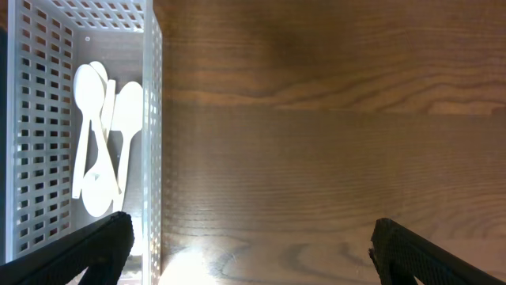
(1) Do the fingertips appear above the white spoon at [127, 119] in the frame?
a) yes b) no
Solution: b
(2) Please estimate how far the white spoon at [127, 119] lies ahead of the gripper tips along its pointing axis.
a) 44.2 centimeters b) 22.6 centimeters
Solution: b
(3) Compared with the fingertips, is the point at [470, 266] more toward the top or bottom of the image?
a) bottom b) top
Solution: a
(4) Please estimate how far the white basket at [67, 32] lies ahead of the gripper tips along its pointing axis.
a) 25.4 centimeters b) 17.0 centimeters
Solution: a
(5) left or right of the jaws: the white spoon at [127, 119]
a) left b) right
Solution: a
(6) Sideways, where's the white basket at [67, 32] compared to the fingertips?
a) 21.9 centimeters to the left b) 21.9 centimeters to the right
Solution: a
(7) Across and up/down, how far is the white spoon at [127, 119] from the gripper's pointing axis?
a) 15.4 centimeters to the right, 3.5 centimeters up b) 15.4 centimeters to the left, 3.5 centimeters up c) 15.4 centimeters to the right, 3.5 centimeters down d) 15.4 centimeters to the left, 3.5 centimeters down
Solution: d
